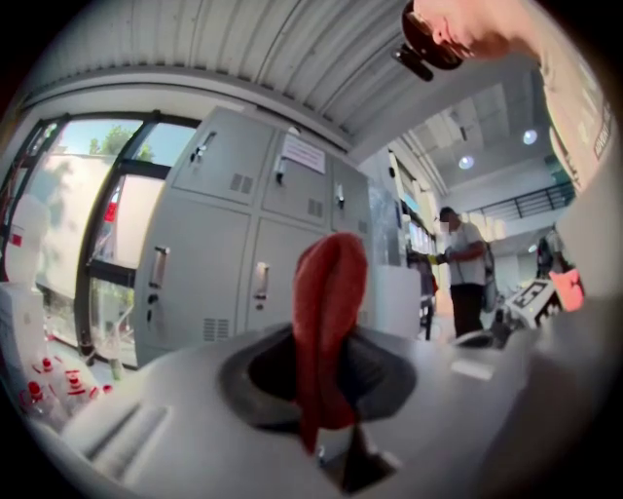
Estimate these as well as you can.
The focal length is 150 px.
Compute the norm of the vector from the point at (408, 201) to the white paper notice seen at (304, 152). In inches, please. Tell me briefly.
approx 144.8 inches

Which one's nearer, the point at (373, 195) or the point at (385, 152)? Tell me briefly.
Closer: the point at (373, 195)

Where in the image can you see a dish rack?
I can't tell, because I don't see any dish rack.

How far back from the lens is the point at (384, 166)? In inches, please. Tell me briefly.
The camera is 82.0 inches from the point at (384, 166).

